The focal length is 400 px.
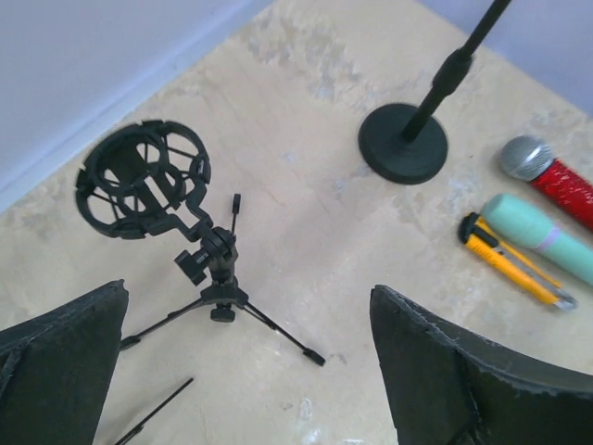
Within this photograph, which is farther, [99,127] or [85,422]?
[99,127]

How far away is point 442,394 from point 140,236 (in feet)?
0.673

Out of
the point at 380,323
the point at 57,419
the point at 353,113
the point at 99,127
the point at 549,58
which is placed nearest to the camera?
the point at 57,419

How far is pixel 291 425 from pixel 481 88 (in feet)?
1.603

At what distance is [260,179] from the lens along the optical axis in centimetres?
46.3

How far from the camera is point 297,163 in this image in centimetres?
47.7

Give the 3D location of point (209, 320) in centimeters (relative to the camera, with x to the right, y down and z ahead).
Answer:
(-8.8, 9.9, 39.8)

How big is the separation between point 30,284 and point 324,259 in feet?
1.009

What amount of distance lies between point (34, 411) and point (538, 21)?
678mm

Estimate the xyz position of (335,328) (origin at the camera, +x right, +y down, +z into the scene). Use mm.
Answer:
(40, 109, 413)

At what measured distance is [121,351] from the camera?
0.376m

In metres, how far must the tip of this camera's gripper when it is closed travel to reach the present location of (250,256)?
0.284

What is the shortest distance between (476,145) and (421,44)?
17.0cm

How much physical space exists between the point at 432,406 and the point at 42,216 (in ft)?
1.459

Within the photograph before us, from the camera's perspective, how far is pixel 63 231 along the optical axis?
41.0 cm

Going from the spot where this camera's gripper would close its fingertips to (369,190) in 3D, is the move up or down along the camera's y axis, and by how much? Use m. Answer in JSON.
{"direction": "up", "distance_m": 0.063}

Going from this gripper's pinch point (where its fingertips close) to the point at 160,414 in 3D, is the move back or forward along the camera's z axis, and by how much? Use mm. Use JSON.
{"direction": "forward", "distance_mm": 214}

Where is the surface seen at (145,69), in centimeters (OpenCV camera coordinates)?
(-19.2, -19.3, 49.2)

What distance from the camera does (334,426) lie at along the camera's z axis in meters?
0.379

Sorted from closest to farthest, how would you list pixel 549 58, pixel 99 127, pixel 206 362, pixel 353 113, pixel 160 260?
1. pixel 206 362
2. pixel 160 260
3. pixel 99 127
4. pixel 353 113
5. pixel 549 58

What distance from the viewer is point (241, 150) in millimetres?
474

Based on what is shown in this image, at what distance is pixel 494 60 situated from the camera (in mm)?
579

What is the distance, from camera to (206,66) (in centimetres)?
51.2

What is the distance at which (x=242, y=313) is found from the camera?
406 millimetres

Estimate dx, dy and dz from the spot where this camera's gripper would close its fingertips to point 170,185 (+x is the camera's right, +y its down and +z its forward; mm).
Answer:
(-67, -50, 117)

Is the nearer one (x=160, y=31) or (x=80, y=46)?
(x=80, y=46)
